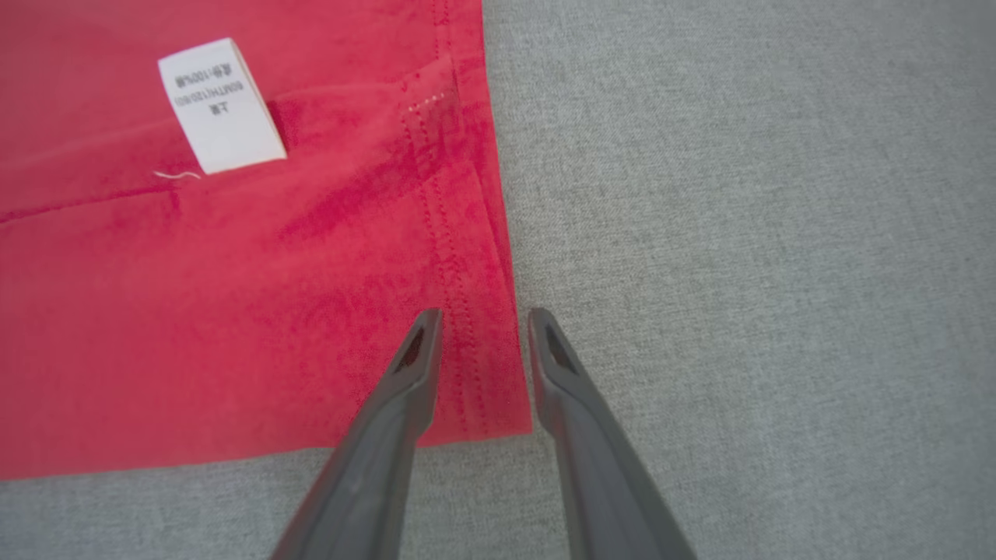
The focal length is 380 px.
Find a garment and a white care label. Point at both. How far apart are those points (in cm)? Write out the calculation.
Garment: at (215, 296), depth ~ 11.6 cm
White care label: at (219, 107), depth ~ 10.9 cm
Difference across the image ~ 5.6 cm
Depth difference = 11.6 - 10.9 = 0.7 cm
Total distance = sqrt(difference across the image**2 + depth difference**2) = sqrt(5.6**2 + 0.7**2) = 5.6 cm
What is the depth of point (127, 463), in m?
0.105
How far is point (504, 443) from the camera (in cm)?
10.9
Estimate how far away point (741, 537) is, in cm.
10.7
